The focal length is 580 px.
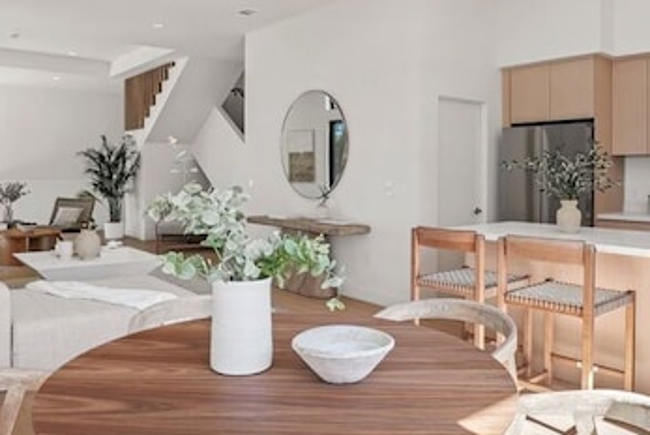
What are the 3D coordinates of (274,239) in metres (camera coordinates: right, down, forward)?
(-0.12, 0.05, 1.45)

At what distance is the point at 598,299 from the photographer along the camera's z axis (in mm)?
2805

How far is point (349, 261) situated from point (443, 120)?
1574 millimetres

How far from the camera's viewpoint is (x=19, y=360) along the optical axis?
3223 mm

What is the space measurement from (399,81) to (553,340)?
2.48 meters

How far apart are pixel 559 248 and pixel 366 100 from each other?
9.69ft

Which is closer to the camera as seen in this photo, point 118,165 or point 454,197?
point 454,197

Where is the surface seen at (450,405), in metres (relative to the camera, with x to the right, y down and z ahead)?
(0.26, 0.38, 1.22)

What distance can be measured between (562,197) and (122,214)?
28.1ft

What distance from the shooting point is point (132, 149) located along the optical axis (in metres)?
10.2

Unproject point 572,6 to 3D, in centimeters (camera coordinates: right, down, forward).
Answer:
(214, -183, 484)

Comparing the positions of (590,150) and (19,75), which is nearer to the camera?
(590,150)

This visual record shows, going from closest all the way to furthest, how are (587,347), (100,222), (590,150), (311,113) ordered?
1. (587,347)
2. (590,150)
3. (311,113)
4. (100,222)

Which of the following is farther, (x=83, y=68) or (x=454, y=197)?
(x=83, y=68)

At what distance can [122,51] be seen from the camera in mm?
9223

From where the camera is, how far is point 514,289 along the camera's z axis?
313 cm

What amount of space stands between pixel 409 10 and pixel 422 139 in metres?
1.10

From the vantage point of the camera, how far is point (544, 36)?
5.06 meters

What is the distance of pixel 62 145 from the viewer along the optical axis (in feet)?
38.1

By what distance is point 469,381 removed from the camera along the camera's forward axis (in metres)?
1.35

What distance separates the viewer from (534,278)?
3433 mm

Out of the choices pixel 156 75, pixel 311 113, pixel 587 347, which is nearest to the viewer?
pixel 587 347

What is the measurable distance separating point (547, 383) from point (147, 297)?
93.3 inches
